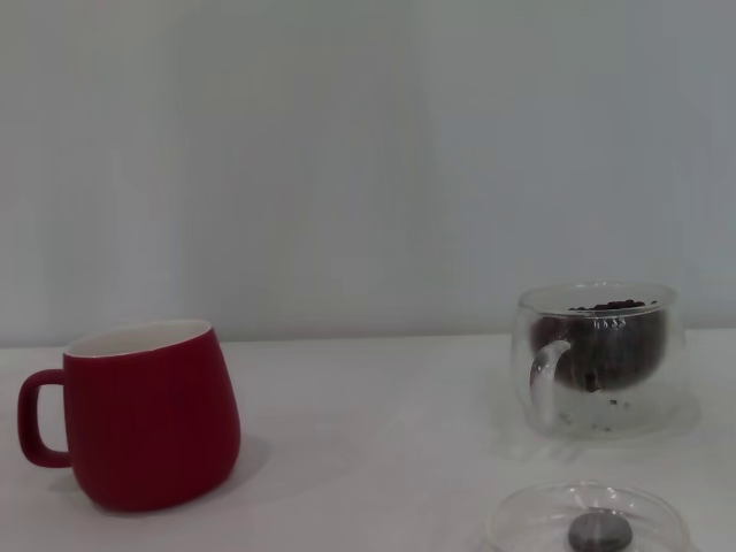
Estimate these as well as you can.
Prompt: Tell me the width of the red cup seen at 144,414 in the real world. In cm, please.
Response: Probably around 12.0 centimetres.

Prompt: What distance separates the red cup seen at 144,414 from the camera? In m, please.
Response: It's roughly 0.349 metres from the lens.

